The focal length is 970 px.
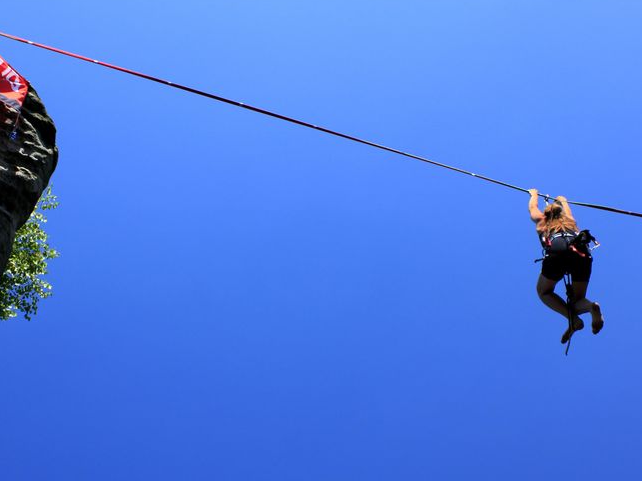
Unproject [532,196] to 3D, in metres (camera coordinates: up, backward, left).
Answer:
(0.58, -12.84, -2.77)

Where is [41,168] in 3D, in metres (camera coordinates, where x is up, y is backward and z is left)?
(0.88, -11.82, 3.40)

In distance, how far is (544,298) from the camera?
40.0ft

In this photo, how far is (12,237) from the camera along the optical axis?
1127cm

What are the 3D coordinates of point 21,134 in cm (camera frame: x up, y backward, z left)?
(128, -1176, 363)

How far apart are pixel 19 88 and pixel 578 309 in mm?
7236

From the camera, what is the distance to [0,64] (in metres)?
11.2

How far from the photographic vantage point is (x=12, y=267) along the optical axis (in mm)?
23018

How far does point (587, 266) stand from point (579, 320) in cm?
79

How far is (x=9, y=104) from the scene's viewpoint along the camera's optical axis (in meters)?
11.3

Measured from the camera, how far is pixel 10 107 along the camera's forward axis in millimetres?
11312

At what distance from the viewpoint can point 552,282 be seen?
39.5ft

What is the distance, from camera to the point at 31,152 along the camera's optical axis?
11.7 m

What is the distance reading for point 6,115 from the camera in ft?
37.3
